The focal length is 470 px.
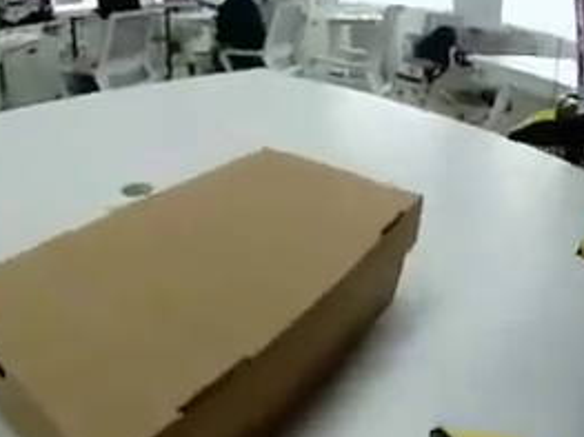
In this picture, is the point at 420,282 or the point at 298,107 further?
the point at 298,107

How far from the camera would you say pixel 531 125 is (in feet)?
1.155

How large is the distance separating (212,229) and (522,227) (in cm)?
41.6

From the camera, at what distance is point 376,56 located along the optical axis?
2426 mm

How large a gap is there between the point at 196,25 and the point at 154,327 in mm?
4055

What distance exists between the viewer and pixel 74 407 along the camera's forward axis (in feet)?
0.508

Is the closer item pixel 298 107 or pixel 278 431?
pixel 278 431

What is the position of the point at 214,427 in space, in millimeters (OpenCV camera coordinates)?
(-30, 91, 189)

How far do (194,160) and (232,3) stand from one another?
2859 mm

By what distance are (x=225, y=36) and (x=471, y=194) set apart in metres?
2.913

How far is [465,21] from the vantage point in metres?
4.536

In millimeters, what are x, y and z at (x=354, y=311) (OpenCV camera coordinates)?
(41, 58, 296)

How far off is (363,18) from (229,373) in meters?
4.682

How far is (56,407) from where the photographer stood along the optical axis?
153 millimetres

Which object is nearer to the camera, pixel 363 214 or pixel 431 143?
pixel 363 214

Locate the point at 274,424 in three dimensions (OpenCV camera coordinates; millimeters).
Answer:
(-5, 120, 257)

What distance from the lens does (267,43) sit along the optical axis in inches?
125.71

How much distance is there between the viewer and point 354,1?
5.390 m

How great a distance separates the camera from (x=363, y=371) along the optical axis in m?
0.312

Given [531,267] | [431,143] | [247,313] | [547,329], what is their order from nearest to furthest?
[247,313] < [547,329] < [531,267] < [431,143]

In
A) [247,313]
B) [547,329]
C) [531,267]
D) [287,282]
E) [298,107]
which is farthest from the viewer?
[298,107]

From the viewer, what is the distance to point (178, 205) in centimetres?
31.1

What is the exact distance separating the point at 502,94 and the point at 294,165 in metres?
2.177
